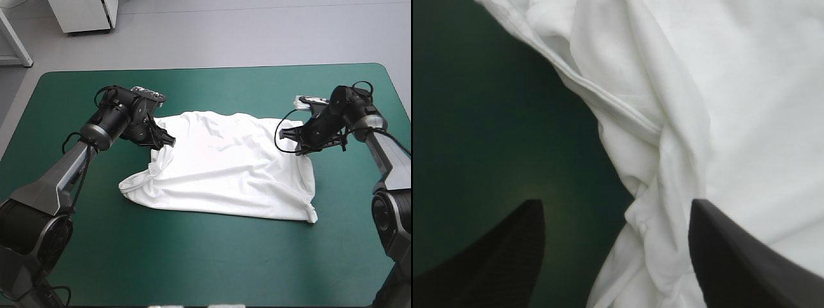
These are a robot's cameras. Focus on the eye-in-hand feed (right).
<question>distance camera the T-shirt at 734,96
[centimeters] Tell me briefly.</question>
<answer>19.9 centimeters from the camera.</answer>
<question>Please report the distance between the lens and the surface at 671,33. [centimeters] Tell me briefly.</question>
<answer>About 19.8 centimeters.</answer>
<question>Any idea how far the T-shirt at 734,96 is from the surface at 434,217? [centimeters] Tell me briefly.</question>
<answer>It comes to 23.2 centimeters.</answer>
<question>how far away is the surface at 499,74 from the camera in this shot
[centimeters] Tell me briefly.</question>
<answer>The depth is 22.5 centimeters.</answer>
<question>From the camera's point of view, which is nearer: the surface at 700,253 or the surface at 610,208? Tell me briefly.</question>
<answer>The surface at 700,253, it seems.</answer>
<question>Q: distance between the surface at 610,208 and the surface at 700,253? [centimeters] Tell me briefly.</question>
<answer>Looks like 12.3 centimeters.</answer>
